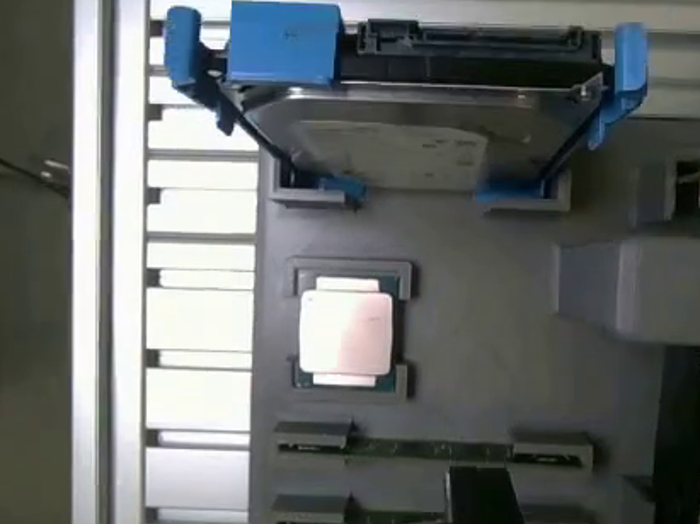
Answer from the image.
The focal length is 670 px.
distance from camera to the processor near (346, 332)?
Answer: Roughly 30.6 cm
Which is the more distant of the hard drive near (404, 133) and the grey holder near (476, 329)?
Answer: The grey holder
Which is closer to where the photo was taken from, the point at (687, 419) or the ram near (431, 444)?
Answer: The point at (687, 419)
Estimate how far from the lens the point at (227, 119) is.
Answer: Roughly 20.2 cm
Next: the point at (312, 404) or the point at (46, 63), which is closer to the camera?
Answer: The point at (312, 404)
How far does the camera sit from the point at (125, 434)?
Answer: Roughly 34.2 cm
